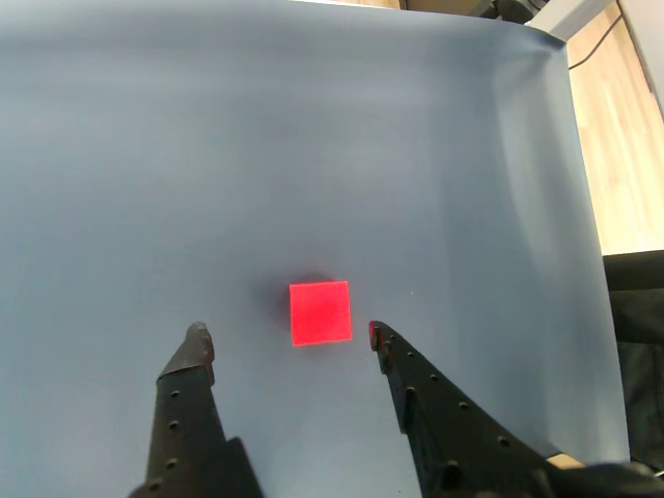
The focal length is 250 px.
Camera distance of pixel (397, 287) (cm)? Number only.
21.0

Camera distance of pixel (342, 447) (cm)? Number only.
18.7

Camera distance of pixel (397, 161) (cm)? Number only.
22.6

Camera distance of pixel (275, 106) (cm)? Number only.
21.4

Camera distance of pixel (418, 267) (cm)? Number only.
21.5

